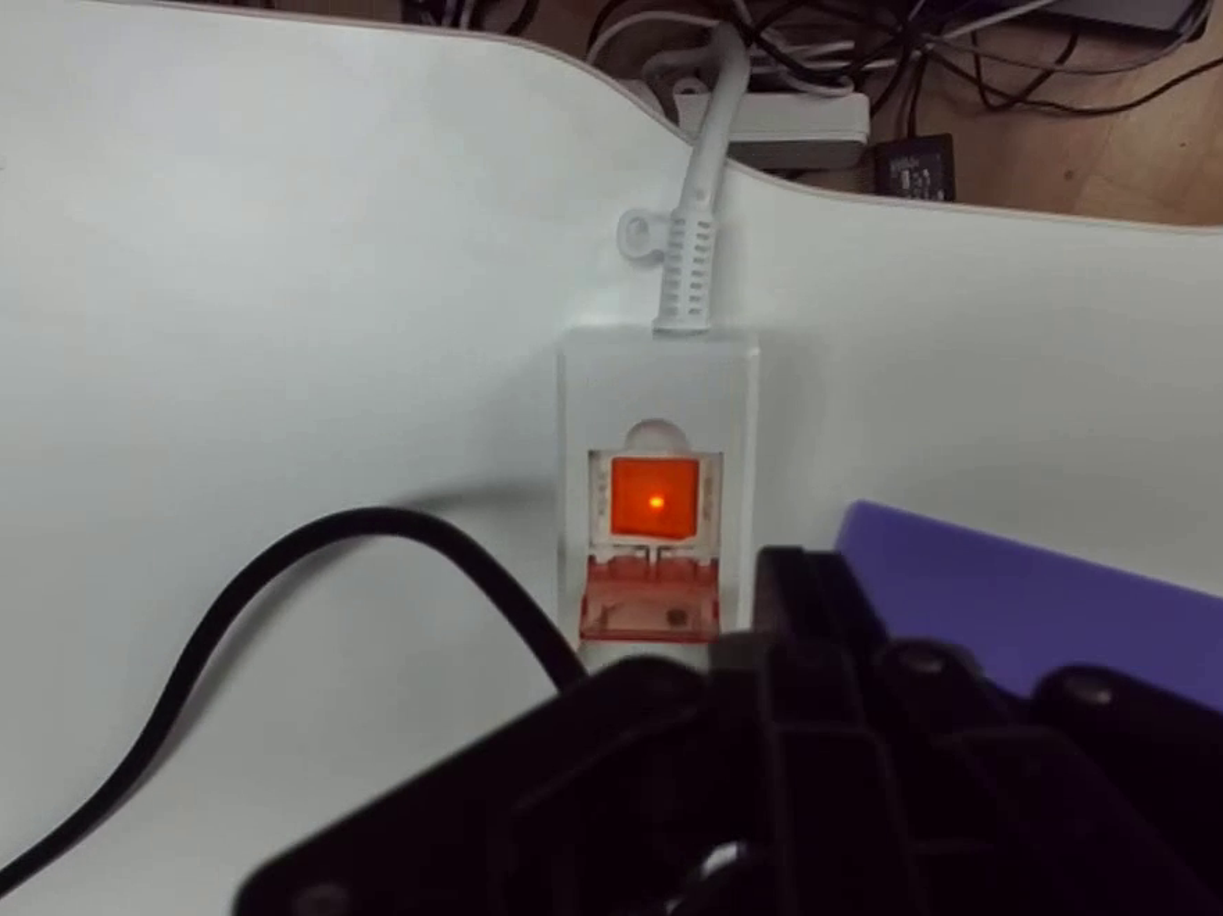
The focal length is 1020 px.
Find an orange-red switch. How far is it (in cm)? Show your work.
Pixel: (653, 511)
Opposite edges: (611, 497), (697, 499)
Size in pixels = sqrt((697 - 611)^2 + (499 - 497)^2) = 86 px
Real size ≈ 2.1 cm
Distance = focal length * real size / size in pixels = 1020 * 2.1 / 86 = 24.9 cm
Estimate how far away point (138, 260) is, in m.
0.28
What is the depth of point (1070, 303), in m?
0.27
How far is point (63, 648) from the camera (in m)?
0.31
